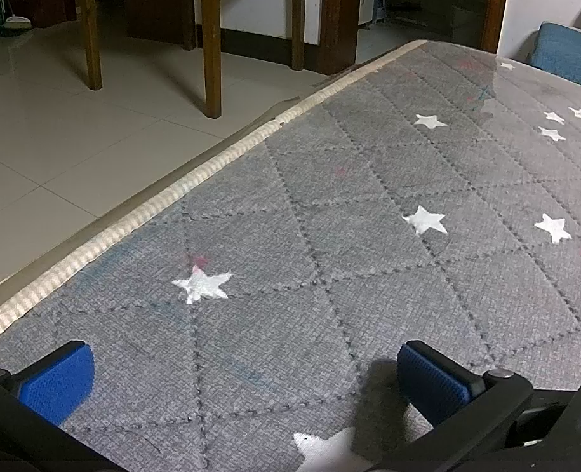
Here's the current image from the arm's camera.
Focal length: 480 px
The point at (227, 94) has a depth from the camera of 205.5 centimetres.
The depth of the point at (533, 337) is 17.4 centimetres.
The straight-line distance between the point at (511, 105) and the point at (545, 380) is 29.5 centimetres.
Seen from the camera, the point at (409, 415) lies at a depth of 14.6 centimetres.
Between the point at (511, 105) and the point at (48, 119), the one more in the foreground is the point at (511, 105).
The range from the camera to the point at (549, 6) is 159.8 centimetres.
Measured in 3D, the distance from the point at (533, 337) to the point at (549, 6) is 200.9 centimetres.
